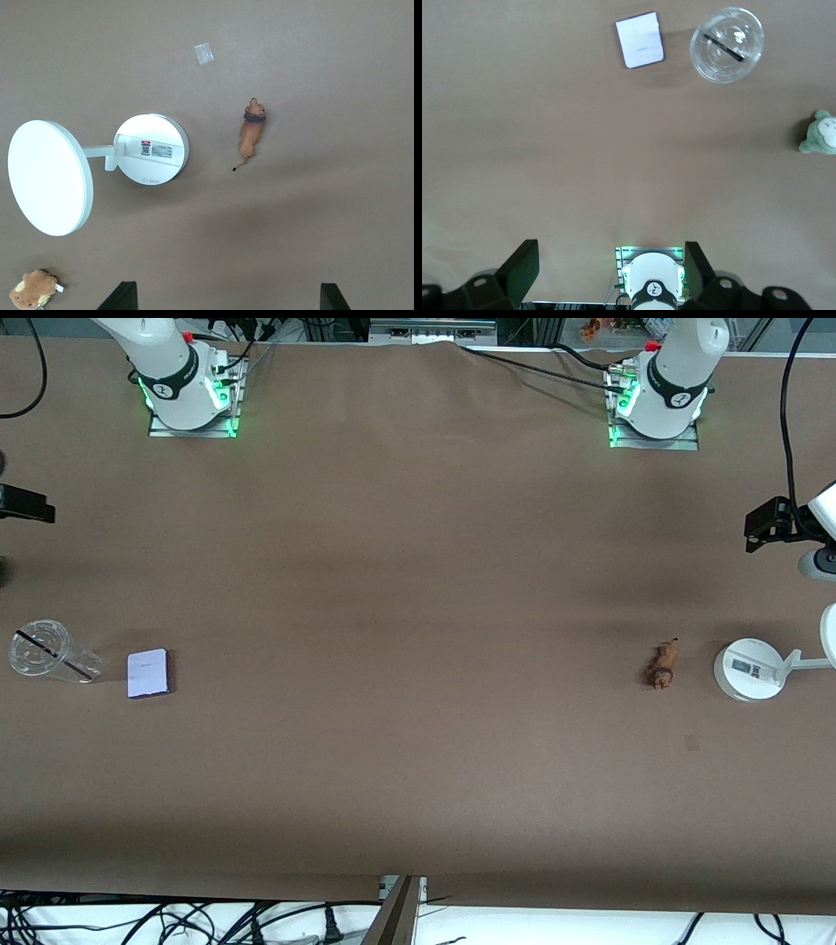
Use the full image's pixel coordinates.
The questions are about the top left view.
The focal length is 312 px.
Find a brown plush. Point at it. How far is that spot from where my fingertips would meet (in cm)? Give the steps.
Where the fingertips would meet: pixel (229, 289), depth ≈ 16.4 cm
Brown plush: pixel (31, 289), depth ≈ 56.2 cm
Forward = object depth − fingertip depth = 56.2 − 16.4 = 39.8 cm
Right of the fingertips ≈ -38.7 cm
Down from the fingertips ≈ 15.2 cm
Straight-line distance = √(forward² + right² + down²) = √(39.8² + (-38.7)² + 15.2²) = 57.6 cm
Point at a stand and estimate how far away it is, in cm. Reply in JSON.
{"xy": [153, 161], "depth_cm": 51.0}
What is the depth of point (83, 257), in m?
0.585
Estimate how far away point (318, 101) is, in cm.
51.6
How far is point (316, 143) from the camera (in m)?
0.532
